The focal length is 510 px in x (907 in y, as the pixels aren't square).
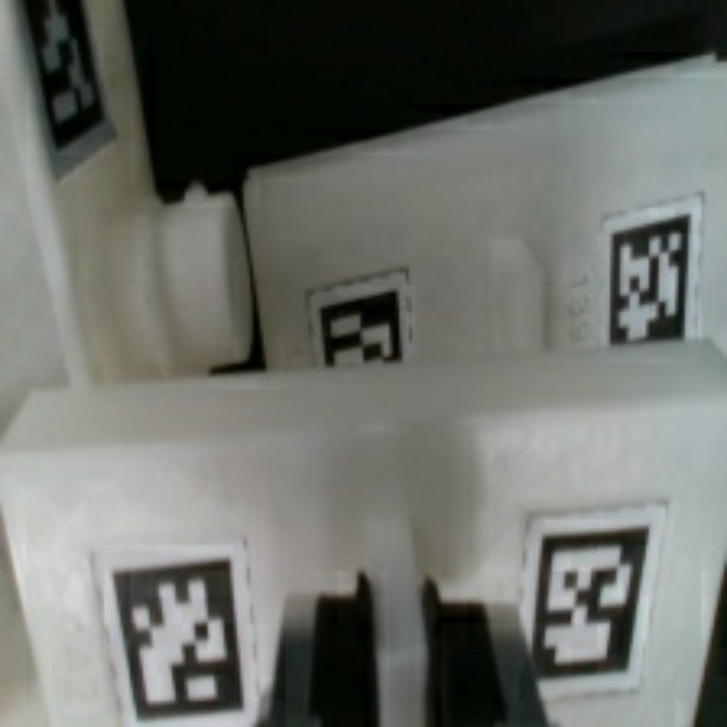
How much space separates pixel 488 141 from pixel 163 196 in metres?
0.08

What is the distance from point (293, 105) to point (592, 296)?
0.08 metres

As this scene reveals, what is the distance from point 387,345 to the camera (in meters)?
0.13

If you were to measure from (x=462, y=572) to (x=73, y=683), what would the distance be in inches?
2.48

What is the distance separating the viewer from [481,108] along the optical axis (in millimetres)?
132

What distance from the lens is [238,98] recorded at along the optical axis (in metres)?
0.13

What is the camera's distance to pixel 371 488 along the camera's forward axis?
0.08 m

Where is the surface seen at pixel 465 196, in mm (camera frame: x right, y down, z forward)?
(24, -22, 126)

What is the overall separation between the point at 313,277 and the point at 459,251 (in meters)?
0.04

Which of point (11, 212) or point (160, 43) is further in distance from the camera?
point (160, 43)

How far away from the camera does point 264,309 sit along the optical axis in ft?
0.43

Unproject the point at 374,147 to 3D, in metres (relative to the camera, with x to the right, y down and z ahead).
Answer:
(0.002, -0.029, 0.125)

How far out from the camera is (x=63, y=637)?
8.0cm

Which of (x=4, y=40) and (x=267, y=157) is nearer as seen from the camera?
(x=4, y=40)

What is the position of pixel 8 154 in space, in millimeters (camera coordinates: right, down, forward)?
(-60, -19, 85)

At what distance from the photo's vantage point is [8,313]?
0.09m

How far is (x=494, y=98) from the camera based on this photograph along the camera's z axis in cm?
13.2

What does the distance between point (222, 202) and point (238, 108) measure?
1.21 inches

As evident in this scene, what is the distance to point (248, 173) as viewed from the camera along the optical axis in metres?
0.13

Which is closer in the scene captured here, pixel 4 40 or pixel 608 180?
pixel 4 40
